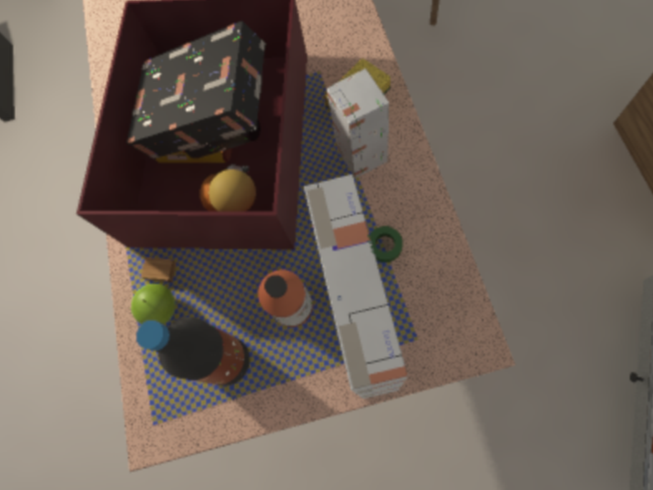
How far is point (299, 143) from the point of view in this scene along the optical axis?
3.060 feet

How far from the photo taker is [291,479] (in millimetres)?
1601

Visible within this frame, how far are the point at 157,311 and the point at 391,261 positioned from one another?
38.2 cm

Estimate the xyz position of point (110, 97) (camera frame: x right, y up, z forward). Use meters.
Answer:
(-0.354, 0.243, 0.837)

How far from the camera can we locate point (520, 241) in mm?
1738

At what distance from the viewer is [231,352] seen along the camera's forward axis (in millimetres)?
744

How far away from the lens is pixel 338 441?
1618 millimetres

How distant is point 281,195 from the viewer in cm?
77.0

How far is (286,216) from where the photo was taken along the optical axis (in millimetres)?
814

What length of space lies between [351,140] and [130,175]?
0.41 m

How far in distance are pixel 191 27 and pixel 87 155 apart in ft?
4.16

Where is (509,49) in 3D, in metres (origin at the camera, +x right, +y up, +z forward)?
(0.695, 0.747, 1.957)

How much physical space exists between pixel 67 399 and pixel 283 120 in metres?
1.41

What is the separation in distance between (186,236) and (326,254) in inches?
14.95

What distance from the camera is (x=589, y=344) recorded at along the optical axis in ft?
5.34

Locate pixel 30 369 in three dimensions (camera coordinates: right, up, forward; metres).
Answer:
(-0.986, -0.411, 1.774)

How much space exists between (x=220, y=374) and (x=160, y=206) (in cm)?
35.8

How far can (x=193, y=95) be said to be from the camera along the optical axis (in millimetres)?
781
